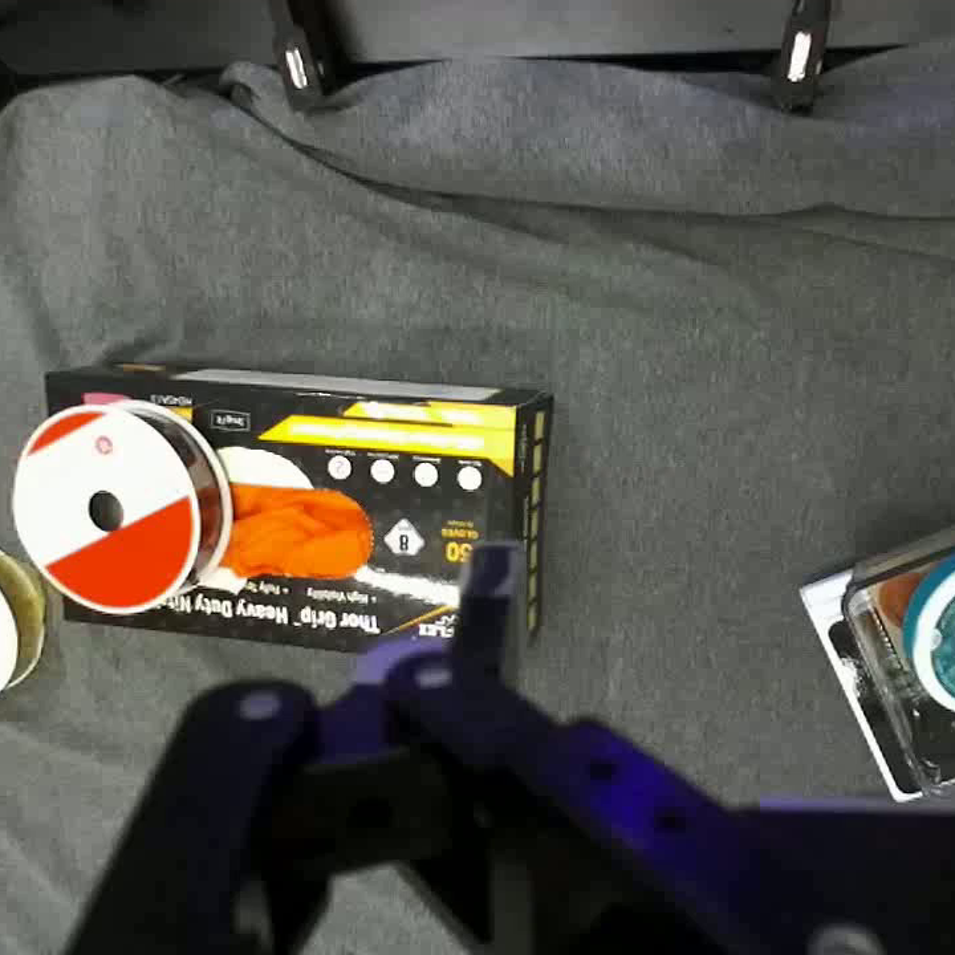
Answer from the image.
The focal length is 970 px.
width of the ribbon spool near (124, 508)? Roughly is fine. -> The real-world width of the ribbon spool near (124, 508) is close to 11 cm.
